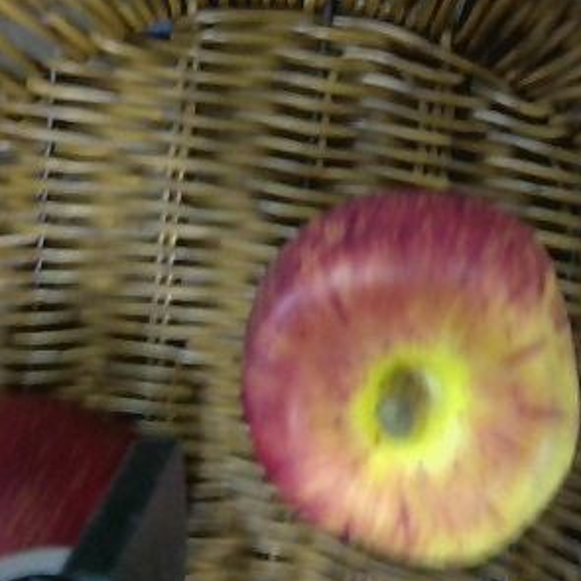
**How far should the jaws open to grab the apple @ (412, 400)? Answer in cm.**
6.1cm

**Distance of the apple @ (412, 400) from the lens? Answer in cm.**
15.8cm

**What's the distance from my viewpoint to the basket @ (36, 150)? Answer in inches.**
8.5in

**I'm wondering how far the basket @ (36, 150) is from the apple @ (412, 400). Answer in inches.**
4.4in

